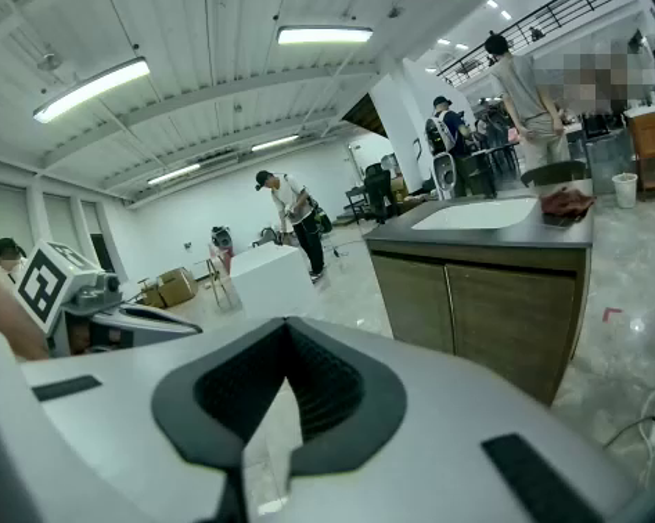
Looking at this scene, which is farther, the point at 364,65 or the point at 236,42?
the point at 364,65

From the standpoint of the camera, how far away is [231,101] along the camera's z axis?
8.084 feet

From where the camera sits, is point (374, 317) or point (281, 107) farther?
point (281, 107)

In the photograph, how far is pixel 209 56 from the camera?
1347 mm

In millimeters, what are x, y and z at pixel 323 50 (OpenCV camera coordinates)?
(77, -2940, 2049)

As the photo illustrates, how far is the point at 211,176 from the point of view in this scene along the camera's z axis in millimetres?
4065

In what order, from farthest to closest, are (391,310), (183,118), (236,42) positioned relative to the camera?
(183,118) → (236,42) → (391,310)

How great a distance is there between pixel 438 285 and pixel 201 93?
3.19 meters

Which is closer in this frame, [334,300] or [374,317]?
[374,317]

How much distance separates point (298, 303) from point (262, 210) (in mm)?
3229

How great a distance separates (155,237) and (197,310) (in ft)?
8.12

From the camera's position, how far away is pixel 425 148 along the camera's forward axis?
3.09 metres

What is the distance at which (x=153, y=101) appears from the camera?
5.084 ft

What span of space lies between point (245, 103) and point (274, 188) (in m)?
1.80

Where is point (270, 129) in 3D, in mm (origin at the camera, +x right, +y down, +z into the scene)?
(-1184, -2881, 3850)

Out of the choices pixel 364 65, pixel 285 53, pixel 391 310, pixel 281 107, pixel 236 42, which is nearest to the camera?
pixel 391 310

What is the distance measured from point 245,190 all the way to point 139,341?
5024 mm

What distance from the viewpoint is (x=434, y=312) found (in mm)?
780

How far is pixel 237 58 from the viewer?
1.59 m

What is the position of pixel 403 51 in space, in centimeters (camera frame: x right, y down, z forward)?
(150.1, -342.7, 243.7)

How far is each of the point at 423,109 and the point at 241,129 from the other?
3.55 metres

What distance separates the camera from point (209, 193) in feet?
13.70

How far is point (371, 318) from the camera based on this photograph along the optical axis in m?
1.67
